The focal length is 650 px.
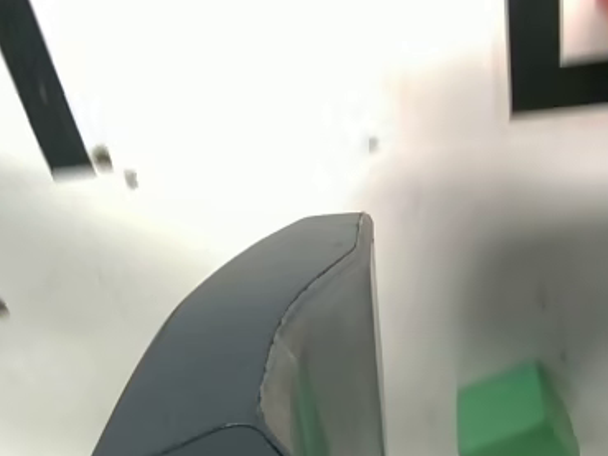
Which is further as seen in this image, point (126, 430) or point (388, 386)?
point (388, 386)

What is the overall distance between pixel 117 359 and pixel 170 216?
8.9 centimetres

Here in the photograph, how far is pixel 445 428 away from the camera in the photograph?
30.2 centimetres

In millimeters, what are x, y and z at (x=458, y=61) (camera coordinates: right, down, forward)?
(55, -59, 229)

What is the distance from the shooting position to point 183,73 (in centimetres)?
25.2

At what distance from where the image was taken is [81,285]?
0.306 m

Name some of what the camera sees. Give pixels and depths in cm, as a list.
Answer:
- strip [7,23]: 25.8 cm
- green cube [518,423]: 25.5 cm

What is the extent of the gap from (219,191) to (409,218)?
0.078m

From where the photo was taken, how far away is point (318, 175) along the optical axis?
0.258 meters

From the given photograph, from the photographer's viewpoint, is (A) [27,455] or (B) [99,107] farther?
(A) [27,455]

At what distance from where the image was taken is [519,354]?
275 millimetres

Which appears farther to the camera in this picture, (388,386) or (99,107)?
(388,386)

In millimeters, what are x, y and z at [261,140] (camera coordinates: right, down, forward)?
(-16, -34, 257)

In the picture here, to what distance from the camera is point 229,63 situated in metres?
0.247

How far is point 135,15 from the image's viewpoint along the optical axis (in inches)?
9.70

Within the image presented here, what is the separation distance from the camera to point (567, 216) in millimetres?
244

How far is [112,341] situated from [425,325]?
15.2cm

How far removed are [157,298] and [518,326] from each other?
0.163m
